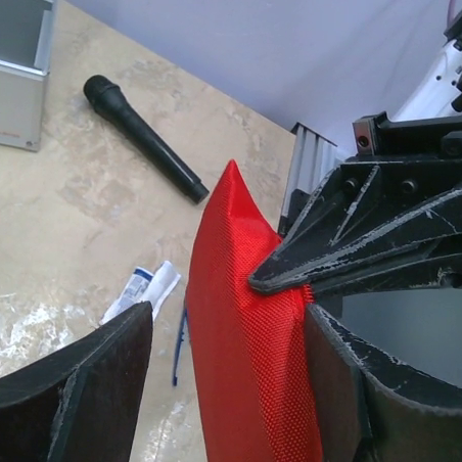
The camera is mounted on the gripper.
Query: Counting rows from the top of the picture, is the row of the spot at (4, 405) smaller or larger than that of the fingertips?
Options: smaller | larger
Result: larger
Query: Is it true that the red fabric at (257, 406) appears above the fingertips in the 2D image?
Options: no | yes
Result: no
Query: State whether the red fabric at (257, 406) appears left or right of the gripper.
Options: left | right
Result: right
